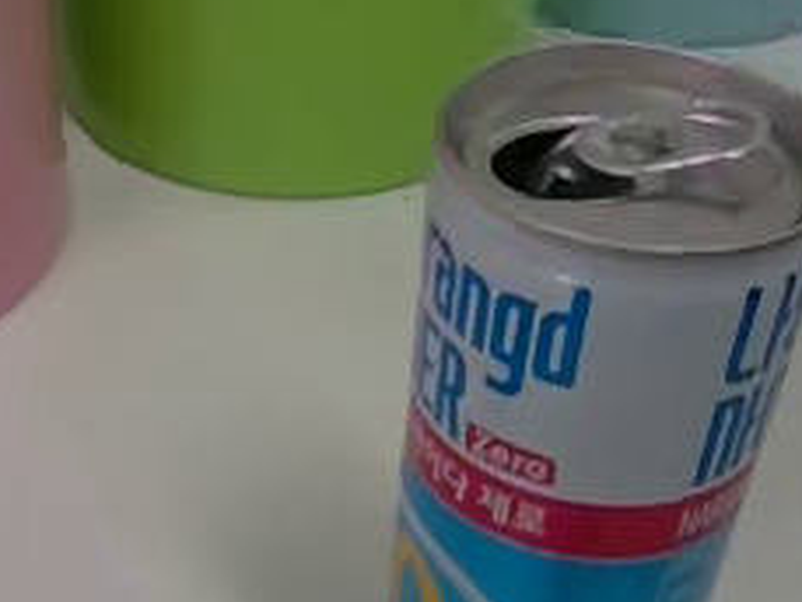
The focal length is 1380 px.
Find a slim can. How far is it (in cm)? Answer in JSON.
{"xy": [593, 435], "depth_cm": 18.0}
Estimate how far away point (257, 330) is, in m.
0.356
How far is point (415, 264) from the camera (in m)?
0.378
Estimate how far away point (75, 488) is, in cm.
31.1
